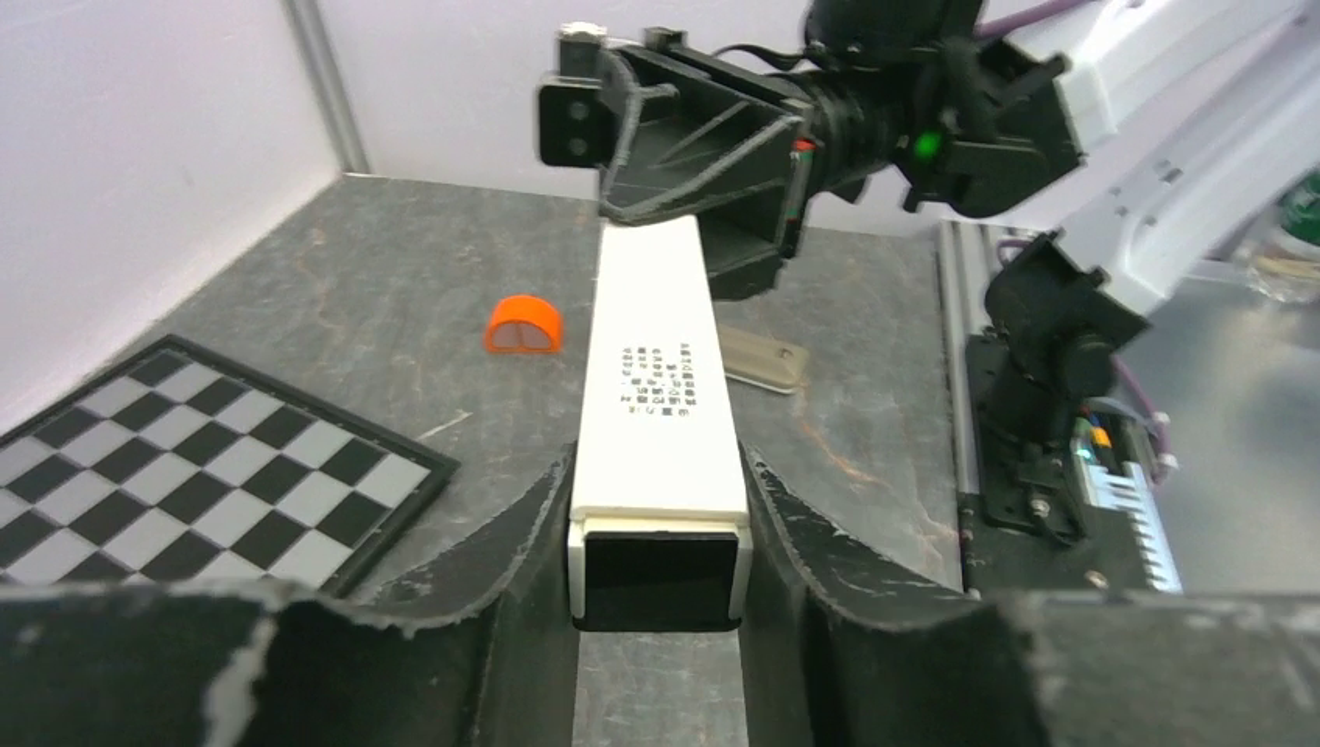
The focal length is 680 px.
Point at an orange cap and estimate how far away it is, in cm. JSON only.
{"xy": [525, 330], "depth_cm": 57.8}
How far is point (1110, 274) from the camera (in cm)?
39.0
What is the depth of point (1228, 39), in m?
0.31
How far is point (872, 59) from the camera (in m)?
0.29
